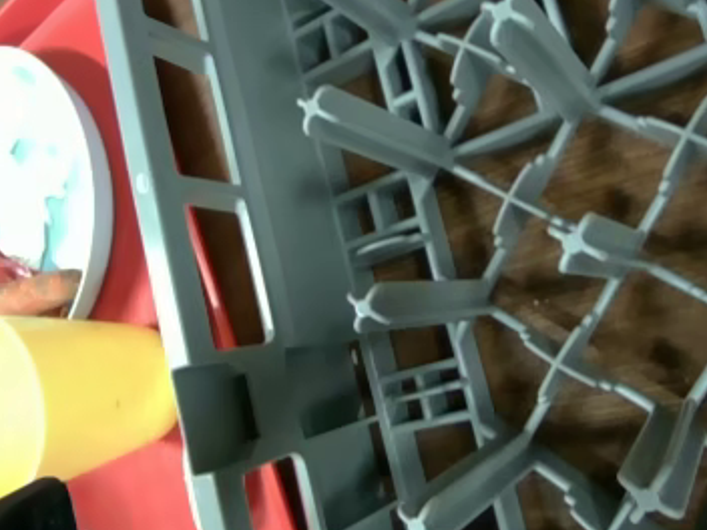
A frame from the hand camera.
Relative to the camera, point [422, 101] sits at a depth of 0.235 m.
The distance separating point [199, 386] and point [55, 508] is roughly 0.091 m.
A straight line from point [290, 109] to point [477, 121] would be 0.071 m long.
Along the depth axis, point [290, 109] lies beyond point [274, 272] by 0.035 m.
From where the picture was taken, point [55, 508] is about 0.091 m away.
